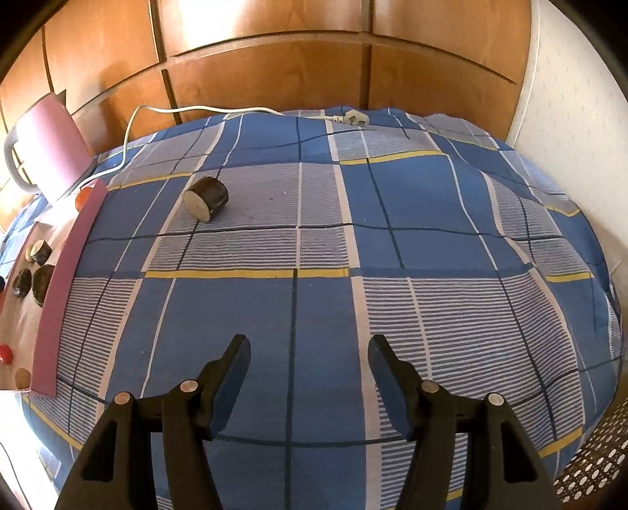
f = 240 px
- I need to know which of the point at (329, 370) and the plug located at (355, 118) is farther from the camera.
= plug located at (355, 118)
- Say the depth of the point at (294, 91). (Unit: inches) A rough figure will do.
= 14
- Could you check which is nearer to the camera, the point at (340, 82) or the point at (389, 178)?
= point at (389, 178)
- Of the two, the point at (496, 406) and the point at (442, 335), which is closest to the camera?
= point at (496, 406)
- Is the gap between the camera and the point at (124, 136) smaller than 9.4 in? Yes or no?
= No.
